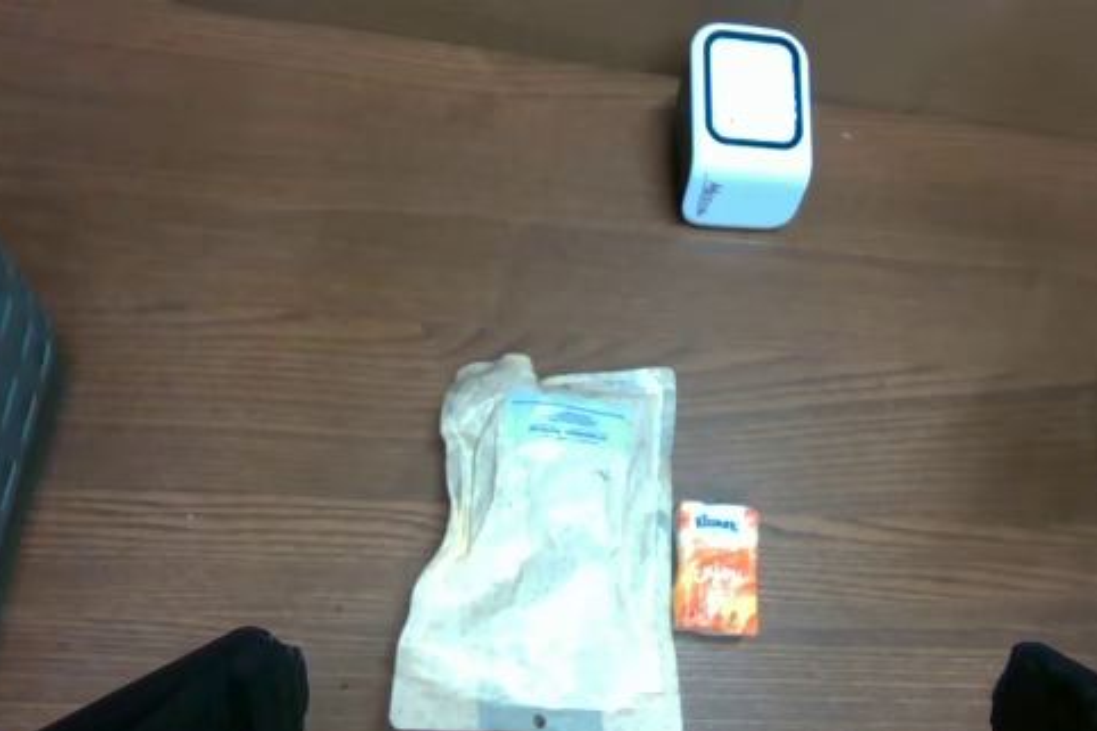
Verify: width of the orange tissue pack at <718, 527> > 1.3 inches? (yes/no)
yes
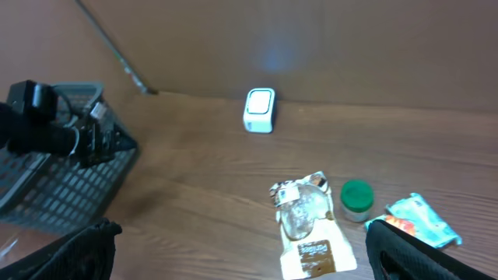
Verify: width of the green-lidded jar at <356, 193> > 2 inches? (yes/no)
yes
